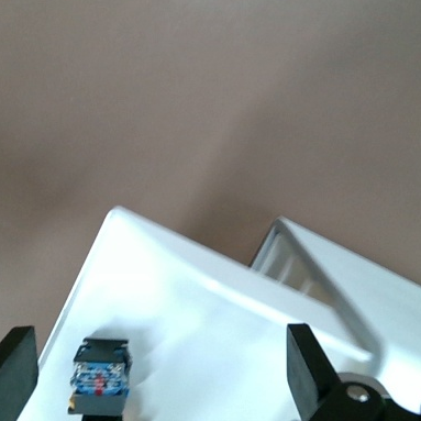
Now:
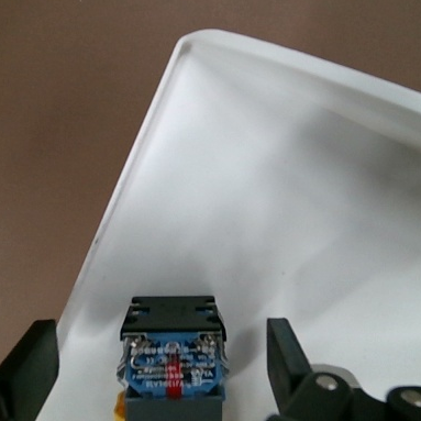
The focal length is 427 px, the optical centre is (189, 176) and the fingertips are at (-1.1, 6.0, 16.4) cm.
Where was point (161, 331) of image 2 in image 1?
[93, 361]
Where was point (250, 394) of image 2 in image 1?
[149, 393]
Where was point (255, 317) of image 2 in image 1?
[151, 352]
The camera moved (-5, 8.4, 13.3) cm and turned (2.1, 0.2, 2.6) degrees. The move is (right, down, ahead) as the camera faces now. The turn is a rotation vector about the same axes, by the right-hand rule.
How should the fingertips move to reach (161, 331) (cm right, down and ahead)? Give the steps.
Match in image 1: (93, 361)
Lens distortion: small
Without the rotation = (93, 361) rotated by (-2.1, -0.2, -2.6) degrees = (99, 384)
Shift in x = 99 − 161 = -62 px
Pixels from centre = 99 − 189 = -90 px
Depth = (focal length × move right − pixels from centre × move ahead) ÷ shift = (427 × (-5) − (-90) × 13.3) ÷ (-62) = (-2135 − (-1197)) ÷ (-62) = -938 ÷ (-62) = 15.1 cm
Right of the camera = (x − centre x) × depth ÷ focal length = (161 − 189) × 15.1 ÷ 427 = -1.0 cm
Down from the camera = (y − centre y) × depth ÷ focal length = (331 − 176) × 15.1 ÷ 427 = 5.5 cm
Offset = (right, down, depth) − fingertips = (-1.0, 5.5, 15.1) − (-1.1, 6.0, 16.4) = (0.1, -0.5, -1.3) cm
Is that point where the fingertips would close? yes
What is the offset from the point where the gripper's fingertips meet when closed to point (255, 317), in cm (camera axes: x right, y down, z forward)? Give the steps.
Match in image 1: (151, 352)
Lens distortion: small
Without the rotation = (151, 352) rotated by (-2.1, -0.2, -2.6) degrees = (157, 372)
Shift in x = 157 − 255 = -98 px
Pixels from centre = 157 − 189 = -32 px
Depth = (focal length × move right − pixels from centre × move ahead) ÷ shift = (427 × (-5) − (-32) × 13.3) ÷ (-98) = (-2135 − (-425.6)) ÷ (-98) = -1709.4 ÷ (-98) = 17.4 cm
Right of the camera = (x − centre x) × depth ÷ focal length = (255 − 189) × 17.4 ÷ 427 = 2.7 cm
Down from the camera = (y − centre y) × depth ÷ focal length = (317 − 176) × 17.4 ÷ 427 = 5.7 cm
Offset = (right, down, depth) − fingertips = (2.7, 5.7, 17.4) − (-1.1, 6.0, 16.4) = (3.8, -0.3, 1.0) cm
Is that point where the fingertips would close? maybe
